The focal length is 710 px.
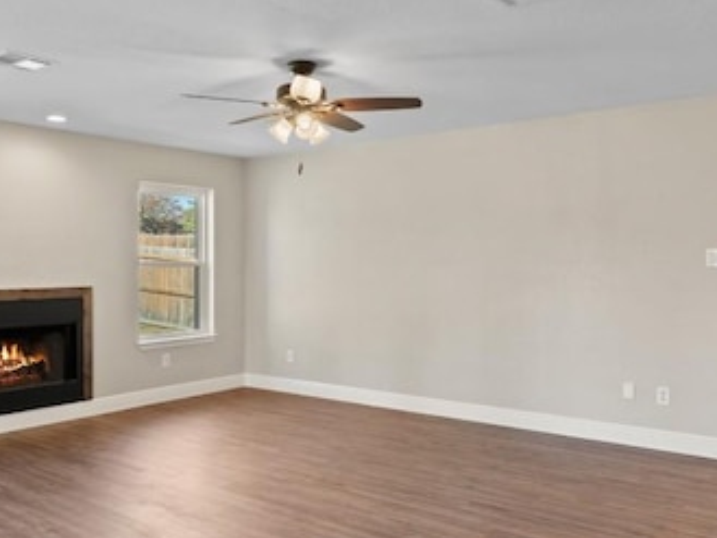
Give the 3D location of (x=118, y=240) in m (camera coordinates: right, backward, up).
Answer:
(-2.26, -6.54, 0.27)

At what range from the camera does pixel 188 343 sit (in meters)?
7.18

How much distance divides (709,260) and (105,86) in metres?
4.29

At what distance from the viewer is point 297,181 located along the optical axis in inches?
292

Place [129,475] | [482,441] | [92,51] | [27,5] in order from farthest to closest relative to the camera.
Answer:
[482,441], [129,475], [92,51], [27,5]

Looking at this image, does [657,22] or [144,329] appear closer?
[657,22]

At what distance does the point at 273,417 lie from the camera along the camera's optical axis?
625 cm

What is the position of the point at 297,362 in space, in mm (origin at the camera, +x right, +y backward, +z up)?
(-654, -7437, -986)

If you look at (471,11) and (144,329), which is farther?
(144,329)

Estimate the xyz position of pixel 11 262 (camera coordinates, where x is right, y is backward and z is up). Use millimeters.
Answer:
(-2879, -5736, 54)

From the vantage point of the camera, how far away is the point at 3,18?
10.8 feet

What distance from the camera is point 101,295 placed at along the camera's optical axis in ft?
21.0

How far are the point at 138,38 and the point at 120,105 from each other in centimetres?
162

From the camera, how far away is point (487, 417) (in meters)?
6.11

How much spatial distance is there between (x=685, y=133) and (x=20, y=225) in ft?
17.1

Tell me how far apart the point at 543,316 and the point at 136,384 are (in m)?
3.79

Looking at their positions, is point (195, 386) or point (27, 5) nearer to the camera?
point (27, 5)

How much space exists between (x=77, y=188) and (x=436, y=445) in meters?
3.80

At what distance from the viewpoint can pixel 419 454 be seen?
5119 millimetres

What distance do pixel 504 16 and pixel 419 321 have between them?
359 centimetres

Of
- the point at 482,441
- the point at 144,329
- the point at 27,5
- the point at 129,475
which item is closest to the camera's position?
the point at 27,5

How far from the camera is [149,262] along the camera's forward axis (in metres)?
6.90

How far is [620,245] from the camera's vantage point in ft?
18.0
